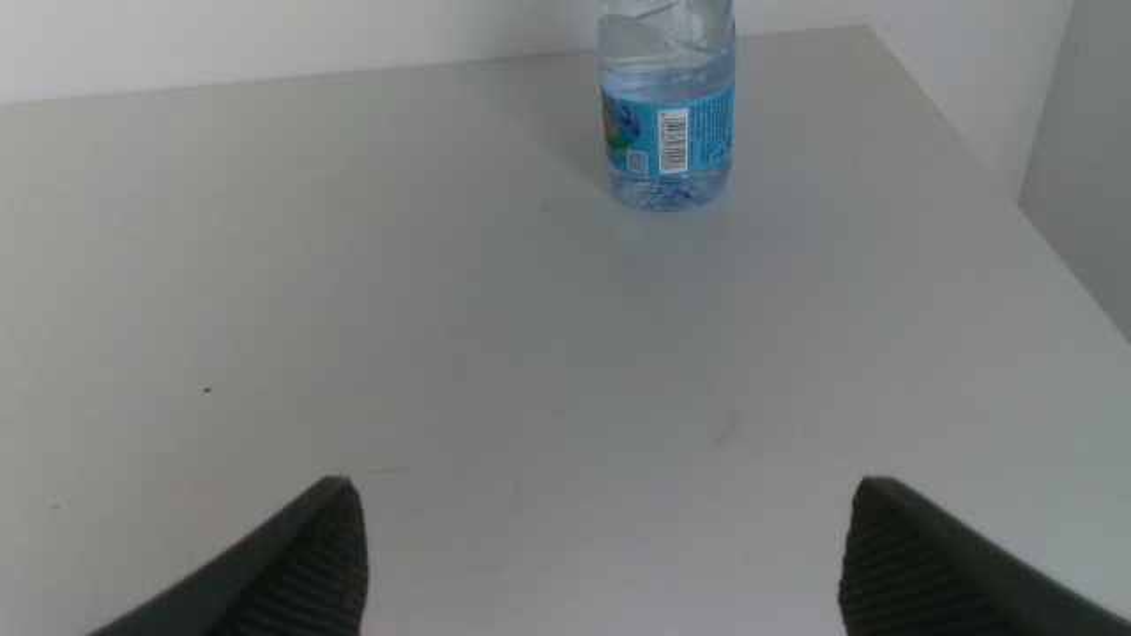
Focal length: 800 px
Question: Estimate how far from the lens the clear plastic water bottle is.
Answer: It's roughly 36.2 cm from the lens.

